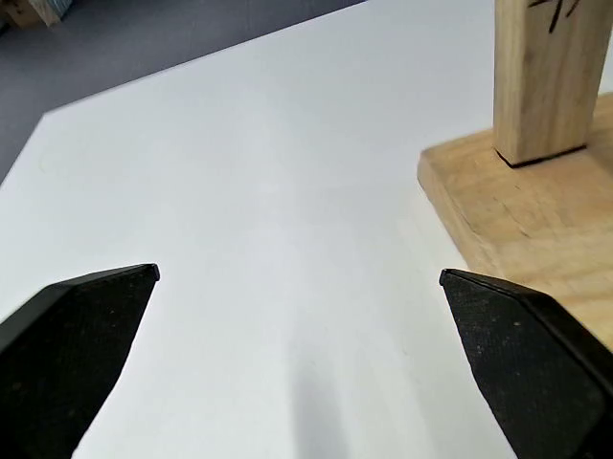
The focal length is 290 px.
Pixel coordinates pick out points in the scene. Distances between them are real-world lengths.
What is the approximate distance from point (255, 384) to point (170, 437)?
50 mm

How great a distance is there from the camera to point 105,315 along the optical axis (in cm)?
7.4

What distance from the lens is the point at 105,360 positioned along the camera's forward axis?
0.242 ft

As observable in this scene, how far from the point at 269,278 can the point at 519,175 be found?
156mm

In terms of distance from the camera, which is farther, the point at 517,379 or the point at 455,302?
the point at 455,302

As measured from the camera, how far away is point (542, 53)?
0.127 metres

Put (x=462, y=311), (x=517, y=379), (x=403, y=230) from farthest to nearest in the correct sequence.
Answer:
(x=403, y=230) > (x=462, y=311) > (x=517, y=379)

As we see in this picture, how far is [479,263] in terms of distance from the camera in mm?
150

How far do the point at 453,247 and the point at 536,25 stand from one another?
0.337 feet

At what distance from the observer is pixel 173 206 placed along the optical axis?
245mm

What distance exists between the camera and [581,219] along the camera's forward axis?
0.144 metres

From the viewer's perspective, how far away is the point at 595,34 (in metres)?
0.121

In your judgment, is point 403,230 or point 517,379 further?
point 403,230

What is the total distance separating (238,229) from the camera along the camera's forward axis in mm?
214

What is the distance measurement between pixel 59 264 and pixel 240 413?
0.692 feet

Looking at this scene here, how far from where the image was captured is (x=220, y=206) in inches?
9.08

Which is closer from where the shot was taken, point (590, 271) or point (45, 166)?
point (590, 271)

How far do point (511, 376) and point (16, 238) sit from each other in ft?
1.290

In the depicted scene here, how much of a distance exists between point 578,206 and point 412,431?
0.453 ft

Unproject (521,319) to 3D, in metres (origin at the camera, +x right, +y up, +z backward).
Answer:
(0.047, -0.015, -0.064)

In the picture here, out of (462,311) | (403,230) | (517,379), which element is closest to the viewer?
(517,379)

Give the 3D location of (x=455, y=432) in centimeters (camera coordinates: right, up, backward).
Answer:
(6.1, -7.5, -12.0)

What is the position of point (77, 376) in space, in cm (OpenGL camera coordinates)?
(-5.1, -2.8, -6.4)
